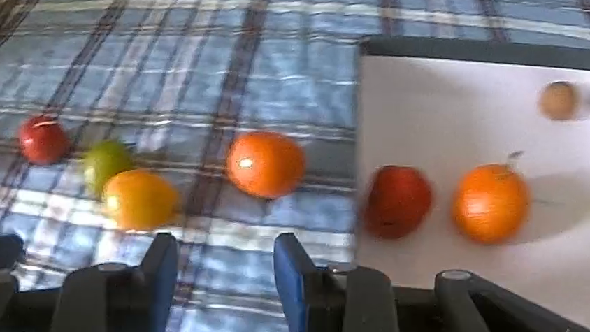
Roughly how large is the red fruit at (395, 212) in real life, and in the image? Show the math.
True span ≈ 3.4 cm
Edges: (388, 238), (409, 167)
Span in the image = √((409 − 388)² + (238 − 167)²) = 74 px
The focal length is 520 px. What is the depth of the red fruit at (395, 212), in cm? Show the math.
Depth = focal length × true span / span in the image = 520 × 3.4 / 74 = 23.9 cm
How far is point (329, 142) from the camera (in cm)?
30.0
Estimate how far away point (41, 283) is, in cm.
24.7
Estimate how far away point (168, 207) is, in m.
0.26
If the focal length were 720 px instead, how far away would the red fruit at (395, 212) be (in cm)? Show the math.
Depth = focal length × true span / span in the image = 720 × 3.4 / 74 = 33.1 cm
